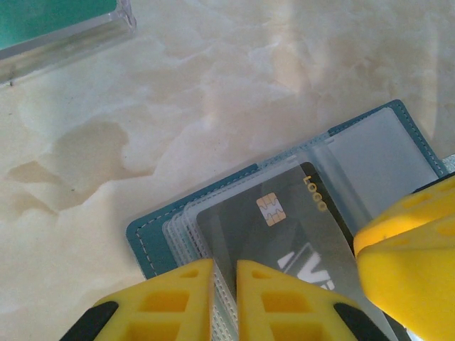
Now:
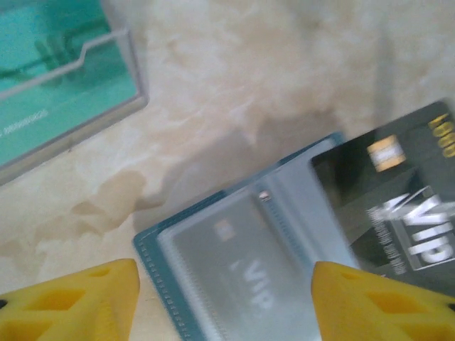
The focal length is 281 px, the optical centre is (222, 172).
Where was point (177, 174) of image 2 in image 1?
[174, 131]
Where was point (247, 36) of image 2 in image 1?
out of view
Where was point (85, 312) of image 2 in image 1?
on the gripper
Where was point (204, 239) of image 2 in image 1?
[212, 225]
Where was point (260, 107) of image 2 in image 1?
[289, 52]
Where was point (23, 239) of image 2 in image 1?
out of view
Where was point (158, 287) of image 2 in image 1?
hidden
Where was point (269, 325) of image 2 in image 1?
out of view
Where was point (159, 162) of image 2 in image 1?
[149, 112]
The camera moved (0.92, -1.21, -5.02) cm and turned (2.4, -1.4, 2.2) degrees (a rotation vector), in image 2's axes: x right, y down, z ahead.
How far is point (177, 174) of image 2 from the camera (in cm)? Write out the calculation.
In image 1: (174, 131)
Lens distortion: small
With the camera's turn undone = (174, 131) rotated by (-2.4, 1.4, -2.2) degrees = (180, 145)
Disparity in y = 145 − 174 = -29 px
Pixels from centre = 145 − 172 = -27 px
Depth = (focal length × move down − pixels from centre × move ahead) / disparity = (281 × (-1.21) − (-27) × (-5.02)) / (-29) = (-340.01 − 135.54) / (-29) = -475.55 / (-29) = 16.4 cm
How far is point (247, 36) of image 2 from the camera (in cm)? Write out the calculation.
In image 1: out of view, so can't triangulate
Depth by eye ≈ 21.3 cm
